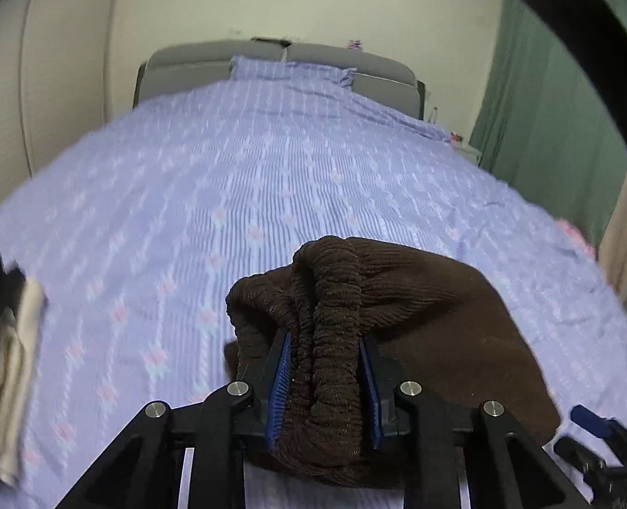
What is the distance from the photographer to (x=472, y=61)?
143.7 cm

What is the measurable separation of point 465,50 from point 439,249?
1988 mm

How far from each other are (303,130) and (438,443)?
82.9 cm

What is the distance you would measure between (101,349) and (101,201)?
1.000ft

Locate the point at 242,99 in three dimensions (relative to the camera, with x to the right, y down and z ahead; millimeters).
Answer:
(-297, -647, 1012)

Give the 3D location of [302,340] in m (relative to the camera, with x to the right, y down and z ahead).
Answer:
(-0.004, 0.032, 0.101)

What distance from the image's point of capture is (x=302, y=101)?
106.4cm

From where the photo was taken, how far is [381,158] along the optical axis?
0.649 metres

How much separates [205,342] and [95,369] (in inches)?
4.68

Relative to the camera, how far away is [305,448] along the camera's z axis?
0.073m

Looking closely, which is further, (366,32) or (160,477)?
(366,32)

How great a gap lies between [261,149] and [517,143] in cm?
160.0

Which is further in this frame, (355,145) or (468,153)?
(468,153)

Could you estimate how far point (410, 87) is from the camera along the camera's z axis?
1436 millimetres

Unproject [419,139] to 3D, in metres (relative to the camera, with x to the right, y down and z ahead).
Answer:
(0.452, -0.504, 1.077)

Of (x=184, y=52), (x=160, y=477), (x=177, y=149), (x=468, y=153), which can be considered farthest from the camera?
(x=468, y=153)

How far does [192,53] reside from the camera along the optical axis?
1.195 metres

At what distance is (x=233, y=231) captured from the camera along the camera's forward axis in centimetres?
35.3

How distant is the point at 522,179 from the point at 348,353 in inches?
70.23

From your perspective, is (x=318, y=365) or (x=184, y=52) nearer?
(x=318, y=365)

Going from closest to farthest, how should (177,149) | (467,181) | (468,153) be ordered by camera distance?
(177,149), (467,181), (468,153)

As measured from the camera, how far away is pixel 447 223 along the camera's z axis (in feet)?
1.523

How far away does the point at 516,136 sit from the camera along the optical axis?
1283mm
